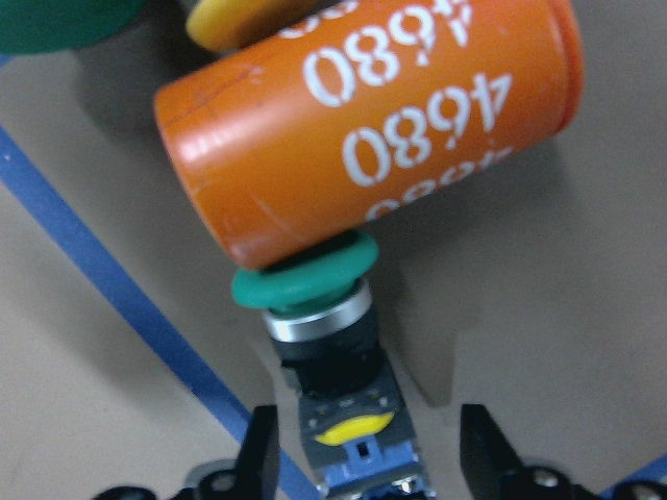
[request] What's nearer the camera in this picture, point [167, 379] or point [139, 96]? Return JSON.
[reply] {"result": "point [139, 96]"}
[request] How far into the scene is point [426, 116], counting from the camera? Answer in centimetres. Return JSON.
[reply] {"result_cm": 9.1}
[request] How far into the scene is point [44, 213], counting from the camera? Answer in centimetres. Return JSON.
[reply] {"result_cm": 13.2}
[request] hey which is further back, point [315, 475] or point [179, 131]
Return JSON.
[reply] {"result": "point [315, 475]"}
